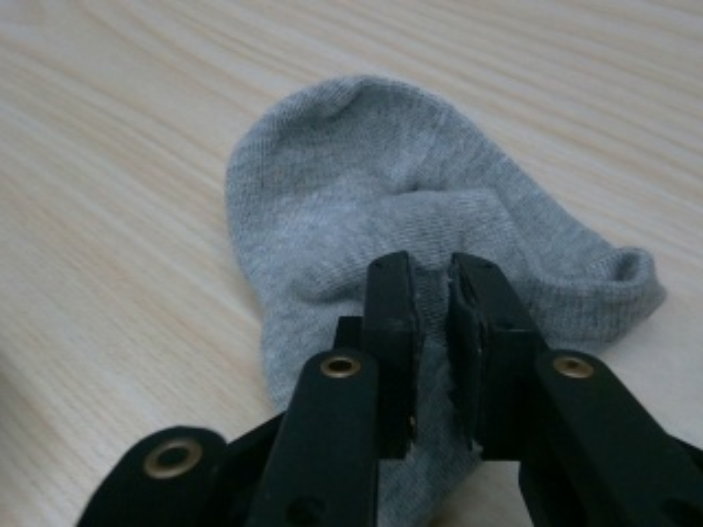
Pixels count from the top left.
camera-to-spot at pixel (539, 31) distance: 6.3 inches
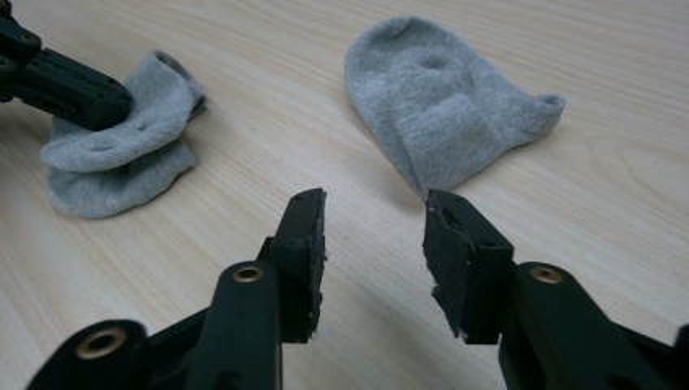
camera-to-spot at pixel (106, 205) distance: 6.4 inches
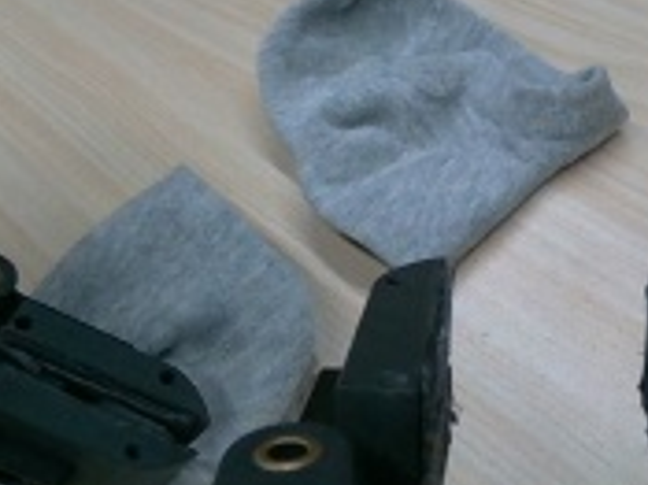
camera-to-spot at pixel (457, 223) distance: 7.7 inches
